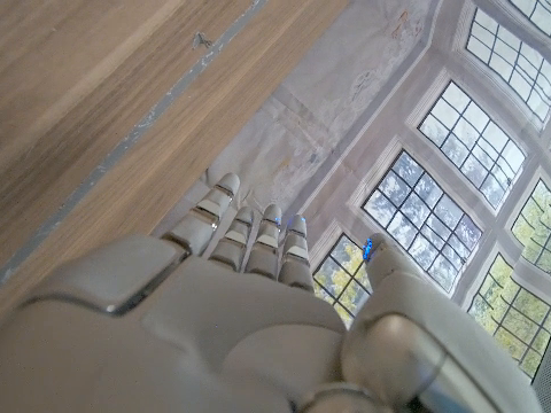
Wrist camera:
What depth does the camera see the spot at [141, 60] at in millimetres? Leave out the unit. 208
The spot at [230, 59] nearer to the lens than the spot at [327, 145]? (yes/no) yes
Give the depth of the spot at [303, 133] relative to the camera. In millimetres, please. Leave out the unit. 571
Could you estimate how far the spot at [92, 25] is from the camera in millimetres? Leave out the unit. 160
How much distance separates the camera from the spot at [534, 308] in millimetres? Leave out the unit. 632
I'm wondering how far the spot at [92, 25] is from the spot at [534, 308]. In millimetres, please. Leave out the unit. 963
